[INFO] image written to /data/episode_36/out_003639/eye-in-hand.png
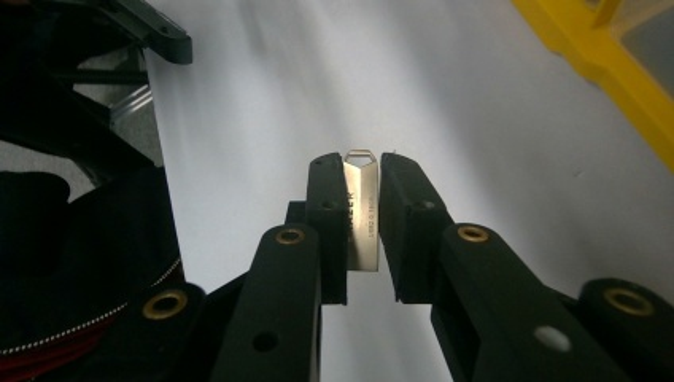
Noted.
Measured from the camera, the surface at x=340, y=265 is 8 centimetres away.
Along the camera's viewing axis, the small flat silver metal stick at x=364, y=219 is 10 centimetres out.
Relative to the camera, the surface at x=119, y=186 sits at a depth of 33 centimetres.
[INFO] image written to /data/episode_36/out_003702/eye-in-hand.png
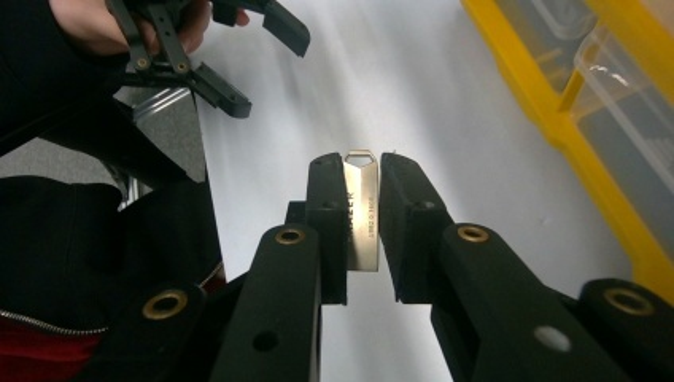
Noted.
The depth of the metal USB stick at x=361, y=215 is 10 centimetres.
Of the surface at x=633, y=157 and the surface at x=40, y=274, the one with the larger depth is the surface at x=40, y=274.
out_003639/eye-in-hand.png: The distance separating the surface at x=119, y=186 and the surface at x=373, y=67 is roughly 27 centimetres.
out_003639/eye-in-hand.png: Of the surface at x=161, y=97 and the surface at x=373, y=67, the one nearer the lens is the surface at x=373, y=67.
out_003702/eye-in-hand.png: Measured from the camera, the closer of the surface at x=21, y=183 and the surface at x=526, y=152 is the surface at x=526, y=152.
